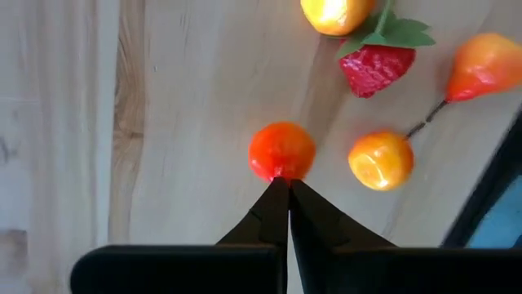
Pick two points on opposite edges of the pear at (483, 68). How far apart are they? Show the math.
Real span: about 2.9 cm
Opposite edges: (483, 33), (483, 95)
Span in the image = 95 - 33 = 62 px
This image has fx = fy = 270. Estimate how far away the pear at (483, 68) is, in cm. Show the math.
Depth = focal length * real span / span in the image = 270 * 2.9 / 62 = 12.6 cm
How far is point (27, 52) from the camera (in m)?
0.118
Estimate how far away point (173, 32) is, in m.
0.122
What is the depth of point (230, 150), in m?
0.147
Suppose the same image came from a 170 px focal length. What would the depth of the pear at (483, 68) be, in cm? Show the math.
Depth = focal length * real span / span in the image = 170 * 2.9 / 62 = 8.0 cm
